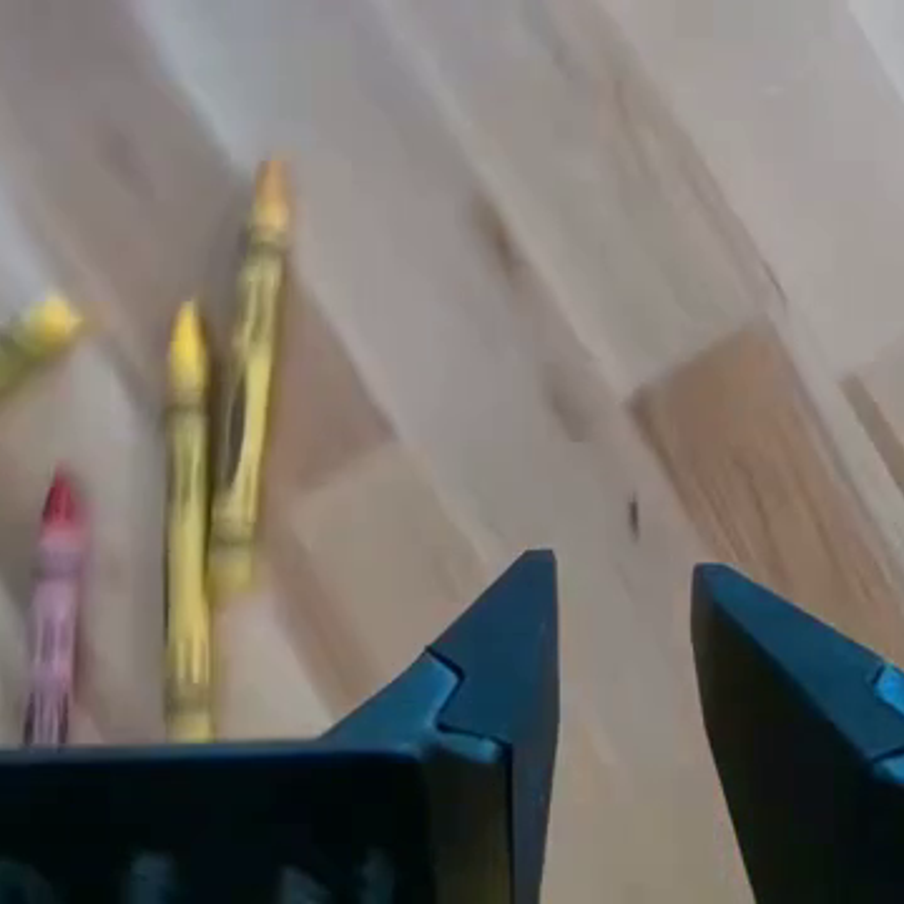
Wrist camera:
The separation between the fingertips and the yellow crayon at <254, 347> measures 10.4 centimetres.
